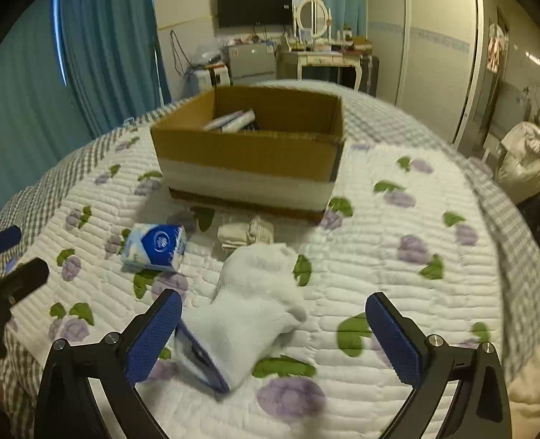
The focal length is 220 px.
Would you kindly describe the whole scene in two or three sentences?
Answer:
This is a bedroom where a white quilt with purple flowers and green leaves covers the bed. An open brown box sits on it, with a pale plastic bag, a small tan bundle and a blue and white packet nearby. Blue-green curtains hang on the left, and a table with a mirror stands in the background.
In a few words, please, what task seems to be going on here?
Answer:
Possibly packing or unpacking a box
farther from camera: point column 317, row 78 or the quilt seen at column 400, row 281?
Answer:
Point column 317, row 78
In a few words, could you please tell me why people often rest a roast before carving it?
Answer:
To keep it juicy
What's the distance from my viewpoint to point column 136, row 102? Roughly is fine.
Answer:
64 inches
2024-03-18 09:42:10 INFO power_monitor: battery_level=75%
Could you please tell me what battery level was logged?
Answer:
The logged battery level was 75%.
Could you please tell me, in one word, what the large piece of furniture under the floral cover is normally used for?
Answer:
Sleeping
